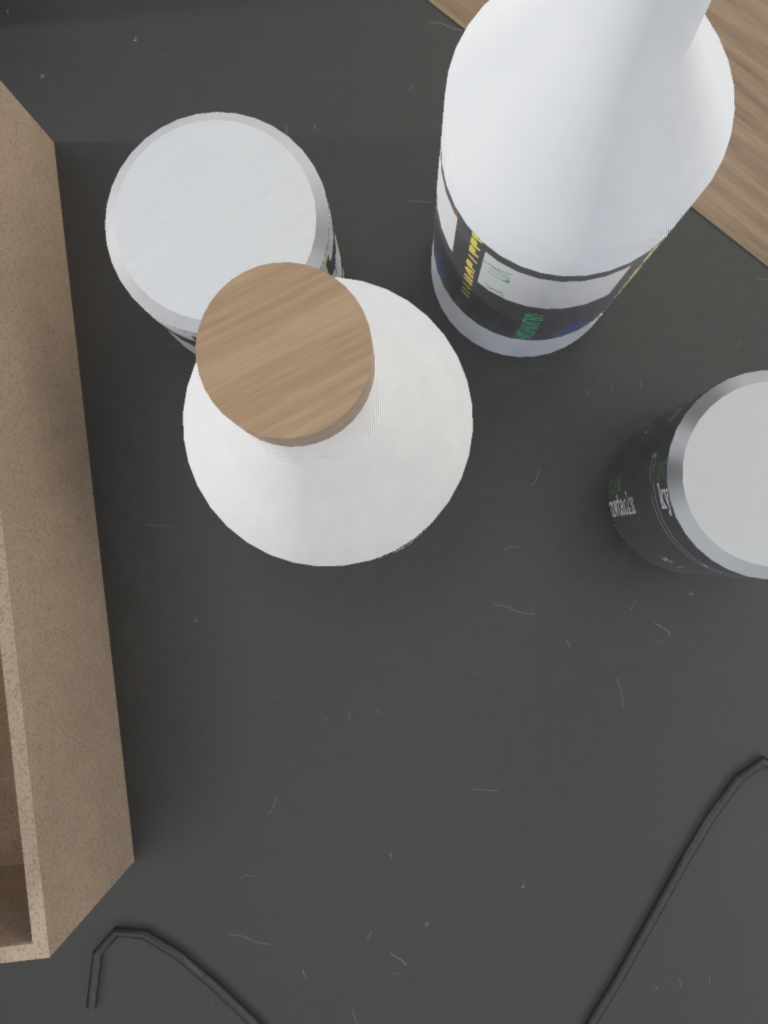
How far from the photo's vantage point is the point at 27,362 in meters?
0.440

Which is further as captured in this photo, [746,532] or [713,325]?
[713,325]

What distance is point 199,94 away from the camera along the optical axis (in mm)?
516

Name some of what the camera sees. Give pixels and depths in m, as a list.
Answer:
- can (213, 214): 0.403 m

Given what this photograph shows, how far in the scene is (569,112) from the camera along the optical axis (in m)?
0.284

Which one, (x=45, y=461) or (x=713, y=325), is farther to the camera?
(x=713, y=325)

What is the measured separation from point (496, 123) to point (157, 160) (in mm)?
144

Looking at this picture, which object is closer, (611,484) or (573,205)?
(573,205)

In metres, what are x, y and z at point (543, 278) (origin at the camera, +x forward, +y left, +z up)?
(0.366, -0.047, 0.069)

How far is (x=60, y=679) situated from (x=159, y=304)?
0.136 meters

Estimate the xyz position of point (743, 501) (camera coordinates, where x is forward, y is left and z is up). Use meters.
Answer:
(0.384, -0.112, 0.003)

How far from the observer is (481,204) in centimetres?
33.0

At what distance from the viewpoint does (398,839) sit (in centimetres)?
50.4

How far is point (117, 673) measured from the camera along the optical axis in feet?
1.669

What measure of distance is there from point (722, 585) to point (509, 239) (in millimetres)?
222

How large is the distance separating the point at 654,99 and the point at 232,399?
0.133m

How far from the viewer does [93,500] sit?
1.674 ft

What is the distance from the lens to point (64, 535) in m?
0.461
